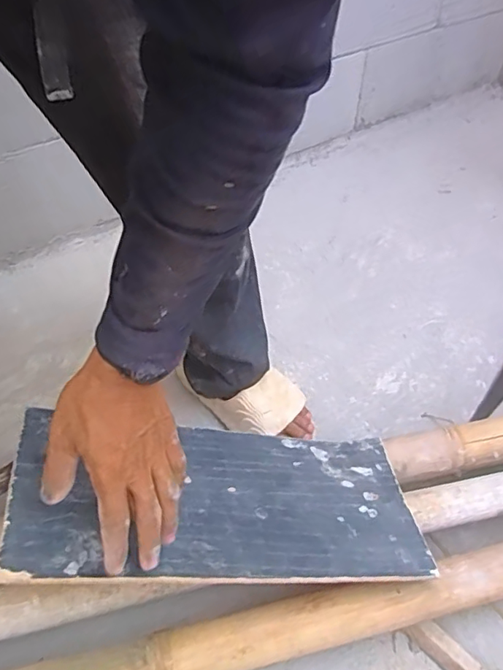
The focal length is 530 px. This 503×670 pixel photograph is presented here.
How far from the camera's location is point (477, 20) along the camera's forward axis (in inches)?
56.56

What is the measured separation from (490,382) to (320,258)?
427mm

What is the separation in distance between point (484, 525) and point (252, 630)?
1.244 ft

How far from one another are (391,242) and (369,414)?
1.572ft

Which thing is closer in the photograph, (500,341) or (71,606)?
(71,606)

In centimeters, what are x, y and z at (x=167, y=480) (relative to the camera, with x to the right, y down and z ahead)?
(-7.1, 12.4, 44.7)

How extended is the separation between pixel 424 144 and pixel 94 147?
116.0 centimetres

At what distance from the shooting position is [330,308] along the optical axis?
3.468 ft

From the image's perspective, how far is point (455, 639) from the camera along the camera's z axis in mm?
626

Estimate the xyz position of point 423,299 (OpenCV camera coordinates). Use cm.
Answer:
(35.4, -7.2, 108.2)

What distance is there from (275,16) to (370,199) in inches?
44.67

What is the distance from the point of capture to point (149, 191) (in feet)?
1.073

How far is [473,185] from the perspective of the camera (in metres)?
1.363

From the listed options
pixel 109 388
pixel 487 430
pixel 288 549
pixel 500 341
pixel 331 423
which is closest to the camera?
pixel 109 388

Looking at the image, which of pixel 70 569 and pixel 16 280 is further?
pixel 16 280

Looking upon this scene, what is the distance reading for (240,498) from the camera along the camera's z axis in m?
0.583

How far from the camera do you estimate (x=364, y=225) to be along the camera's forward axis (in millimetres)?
1232

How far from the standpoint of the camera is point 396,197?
132.9 centimetres

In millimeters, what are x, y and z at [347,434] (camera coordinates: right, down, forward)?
(159, 165, 861)

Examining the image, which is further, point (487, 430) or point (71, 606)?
point (487, 430)

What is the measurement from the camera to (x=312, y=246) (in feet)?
3.821

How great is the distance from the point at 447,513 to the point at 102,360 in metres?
0.495

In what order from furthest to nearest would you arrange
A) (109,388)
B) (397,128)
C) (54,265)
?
(397,128) > (54,265) > (109,388)
